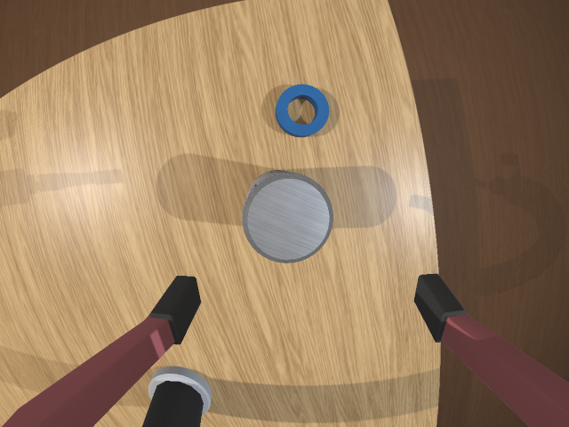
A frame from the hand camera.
<question>What is the distance between the camera and the spot at pixel [476, 69]? Answer in a sentence.</question>
<answer>I'd estimate 107.9cm.</answer>
<question>How far off is the can at [286, 216] from whoever took this picture? Tell me briefly.</question>
<answer>Roughly 20.8cm.</answer>
<question>Need to know the nearer one: the spot at pixel [529, 19] or the spot at pixel [36, 77]. Answer in a sentence.</question>
<answer>The spot at pixel [36, 77] is the nearer one.</answer>
<question>Distance of the can at [286, 216] relative to the spot at pixel [476, 69]? Tell me briefly.</question>
<answer>Best guess: 141.7cm.</answer>
<question>Quick one: the spot at pixel [182, 229] or the spot at pixel [464, 224], which is farther out from the camera? Answer in a sentence.</question>
<answer>That's the spot at pixel [464, 224].</answer>
<question>distance from camera to the spot at pixel [449, 385]? Tell me briefly.</question>
<answer>Approximately 136.3cm.</answer>
